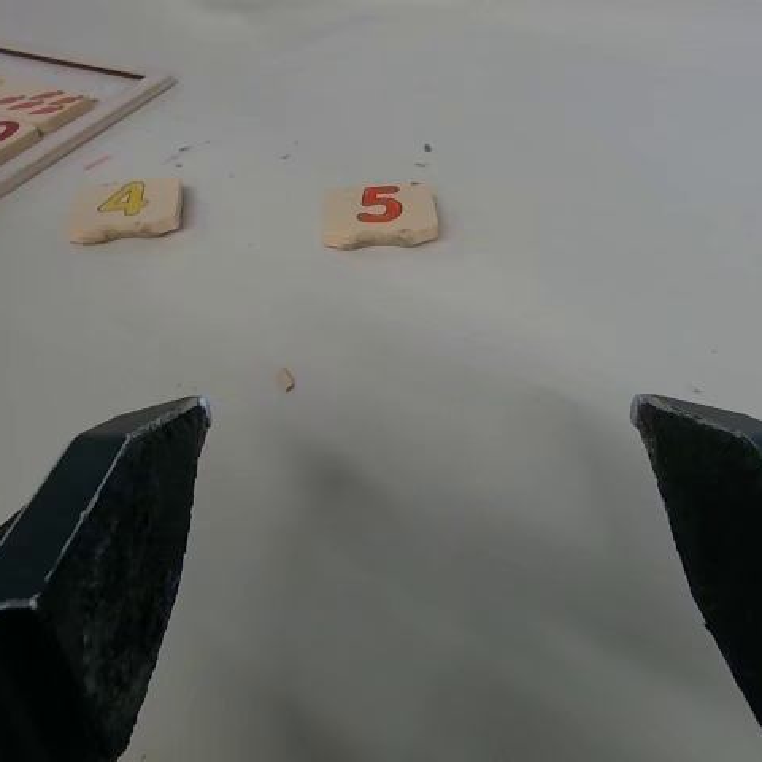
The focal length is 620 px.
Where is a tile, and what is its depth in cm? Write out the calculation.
Location: (378, 215)
Opposite edges: (323, 218), (435, 212)
Span in the image = √((435 − 323)² + (218 − 212)²) = 112 px
Physical span ≈ 3.5 cm
Depth = focal length × physical span / span in the image = 620 × 3.5 / 112 = 19.4 cm
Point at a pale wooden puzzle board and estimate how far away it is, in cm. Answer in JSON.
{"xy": [119, 91], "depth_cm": 26.0}
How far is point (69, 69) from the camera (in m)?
0.276
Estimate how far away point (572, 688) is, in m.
0.098
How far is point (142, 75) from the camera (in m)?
0.267
